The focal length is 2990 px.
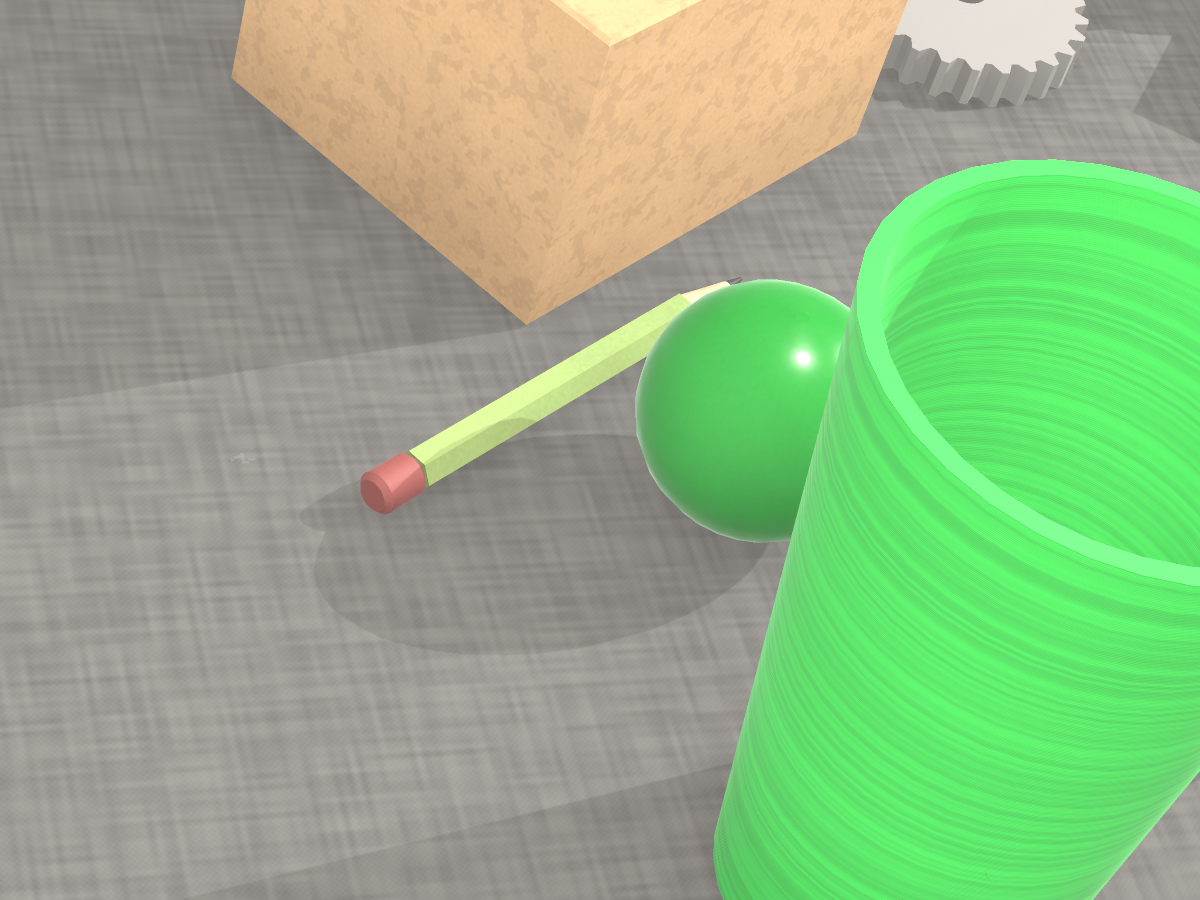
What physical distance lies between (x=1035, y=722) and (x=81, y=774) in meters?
0.143

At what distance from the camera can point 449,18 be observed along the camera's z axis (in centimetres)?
49.8

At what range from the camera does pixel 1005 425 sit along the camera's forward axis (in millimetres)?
426

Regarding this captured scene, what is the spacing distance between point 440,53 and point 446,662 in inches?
4.23

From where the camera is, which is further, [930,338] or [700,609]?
[700,609]

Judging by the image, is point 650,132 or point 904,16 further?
point 904,16

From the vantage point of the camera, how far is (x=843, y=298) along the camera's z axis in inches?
21.41

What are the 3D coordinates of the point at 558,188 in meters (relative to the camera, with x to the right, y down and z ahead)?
(-0.007, -0.044, 0.497)

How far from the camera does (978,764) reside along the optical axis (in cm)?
38.2

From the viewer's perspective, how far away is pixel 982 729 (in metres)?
0.377

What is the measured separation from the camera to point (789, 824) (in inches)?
16.37

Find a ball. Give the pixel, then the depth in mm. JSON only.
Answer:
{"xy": [740, 404], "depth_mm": 466}

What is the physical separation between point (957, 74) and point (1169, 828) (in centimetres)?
17.9

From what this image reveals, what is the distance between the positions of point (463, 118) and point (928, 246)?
135mm

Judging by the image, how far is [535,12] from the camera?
48.3 centimetres

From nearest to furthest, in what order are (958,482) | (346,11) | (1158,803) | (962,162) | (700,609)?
(958,482)
(1158,803)
(700,609)
(346,11)
(962,162)

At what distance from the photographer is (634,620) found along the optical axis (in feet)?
1.567

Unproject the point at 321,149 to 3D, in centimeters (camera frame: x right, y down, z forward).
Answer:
(-5.0, -5.4, 53.6)
